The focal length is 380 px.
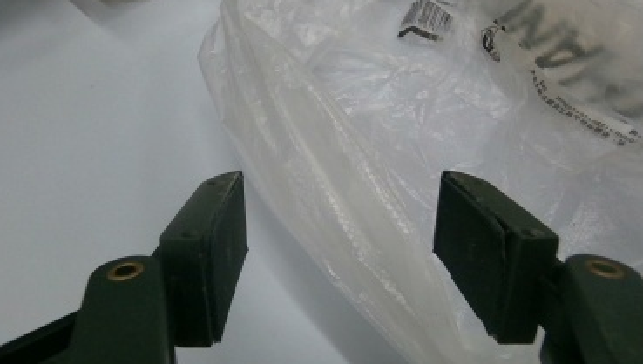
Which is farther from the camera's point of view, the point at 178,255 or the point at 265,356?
the point at 265,356

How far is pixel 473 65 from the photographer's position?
0.717ft

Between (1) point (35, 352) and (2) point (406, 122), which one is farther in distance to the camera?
(2) point (406, 122)

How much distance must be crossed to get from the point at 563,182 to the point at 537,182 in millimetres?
10

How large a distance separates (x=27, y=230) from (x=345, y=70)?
20.8 centimetres

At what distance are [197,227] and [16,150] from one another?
257 mm

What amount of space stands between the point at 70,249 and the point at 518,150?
9.21 inches

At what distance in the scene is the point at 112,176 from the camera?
0.733ft

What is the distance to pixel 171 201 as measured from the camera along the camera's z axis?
20.5cm

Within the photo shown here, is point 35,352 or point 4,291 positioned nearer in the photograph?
point 35,352

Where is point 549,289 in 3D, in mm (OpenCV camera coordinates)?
(43, 20, 70)

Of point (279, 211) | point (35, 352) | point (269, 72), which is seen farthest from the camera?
point (269, 72)

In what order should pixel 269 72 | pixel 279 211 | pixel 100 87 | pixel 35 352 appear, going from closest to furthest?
1. pixel 35 352
2. pixel 279 211
3. pixel 269 72
4. pixel 100 87

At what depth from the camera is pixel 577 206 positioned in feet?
0.524

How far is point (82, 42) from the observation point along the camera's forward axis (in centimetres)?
31.5

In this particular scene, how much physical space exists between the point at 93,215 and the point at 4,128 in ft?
0.427

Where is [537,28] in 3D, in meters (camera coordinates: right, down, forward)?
(0.111, -0.079, 0.195)

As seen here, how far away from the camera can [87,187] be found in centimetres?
22.2

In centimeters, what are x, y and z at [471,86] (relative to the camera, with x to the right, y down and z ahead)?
(8.3, -5.3, 21.1)

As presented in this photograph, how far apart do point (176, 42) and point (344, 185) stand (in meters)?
0.231

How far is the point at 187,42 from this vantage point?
28.8cm

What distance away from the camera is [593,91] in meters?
0.165

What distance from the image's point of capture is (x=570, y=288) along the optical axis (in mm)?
64
